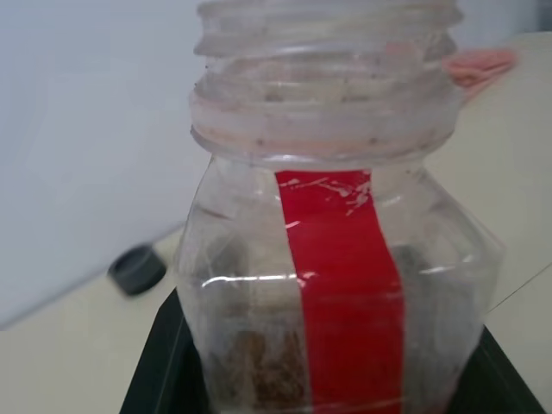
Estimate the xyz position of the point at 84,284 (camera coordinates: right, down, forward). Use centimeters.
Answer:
(-27.9, 10.8, 49.3)

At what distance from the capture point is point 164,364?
6.0 centimetres

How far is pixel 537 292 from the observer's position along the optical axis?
0.227m

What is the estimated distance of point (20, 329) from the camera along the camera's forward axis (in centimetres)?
45.9

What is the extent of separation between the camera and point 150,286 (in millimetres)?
420

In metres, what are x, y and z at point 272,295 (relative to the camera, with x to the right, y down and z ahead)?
(-0.001, 0.018, 0.070)

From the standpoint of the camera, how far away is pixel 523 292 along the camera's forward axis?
0.756 ft

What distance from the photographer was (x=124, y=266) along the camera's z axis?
0.431 metres

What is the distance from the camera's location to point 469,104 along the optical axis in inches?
19.66

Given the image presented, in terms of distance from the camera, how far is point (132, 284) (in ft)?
1.347

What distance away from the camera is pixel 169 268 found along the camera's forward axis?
0.442m
